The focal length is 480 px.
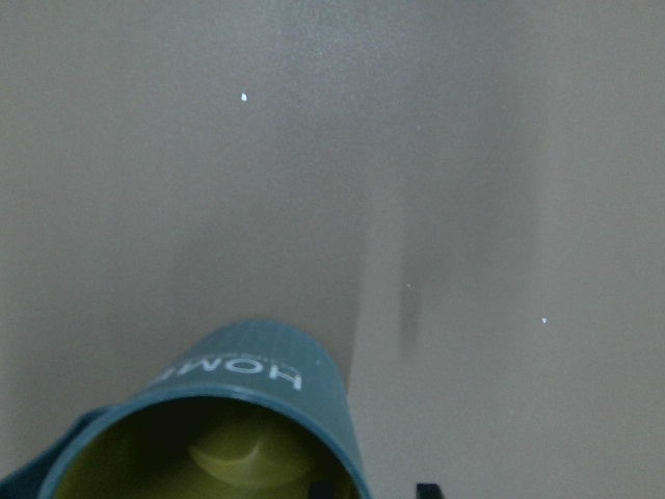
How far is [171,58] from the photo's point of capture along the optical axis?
20.2cm

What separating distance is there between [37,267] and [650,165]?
269mm

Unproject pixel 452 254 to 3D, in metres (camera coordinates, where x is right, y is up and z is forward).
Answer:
(0.052, -0.003, 0.210)

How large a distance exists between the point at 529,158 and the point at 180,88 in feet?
0.50

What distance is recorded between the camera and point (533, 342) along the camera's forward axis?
21.3 cm

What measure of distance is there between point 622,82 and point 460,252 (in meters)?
0.10

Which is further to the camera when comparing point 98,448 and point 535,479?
point 535,479

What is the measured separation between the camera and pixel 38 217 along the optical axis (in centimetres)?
20.3

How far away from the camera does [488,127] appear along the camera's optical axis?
0.680 feet

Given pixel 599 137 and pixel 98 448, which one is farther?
pixel 599 137

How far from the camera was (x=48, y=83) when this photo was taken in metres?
0.20

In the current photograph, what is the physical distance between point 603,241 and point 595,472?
0.343 feet

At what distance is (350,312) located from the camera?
0.688 feet

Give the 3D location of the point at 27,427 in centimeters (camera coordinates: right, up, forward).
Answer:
(-13.3, -7.8, 20.8)

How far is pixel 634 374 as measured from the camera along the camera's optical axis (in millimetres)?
215

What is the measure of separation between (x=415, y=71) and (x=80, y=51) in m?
0.14

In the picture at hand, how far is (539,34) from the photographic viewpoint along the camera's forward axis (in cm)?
20.6

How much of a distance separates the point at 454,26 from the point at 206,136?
11.6cm

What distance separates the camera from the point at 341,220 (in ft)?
0.68

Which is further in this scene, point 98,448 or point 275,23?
point 275,23

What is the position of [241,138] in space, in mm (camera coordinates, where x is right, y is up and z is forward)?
(-39, 46, 204)
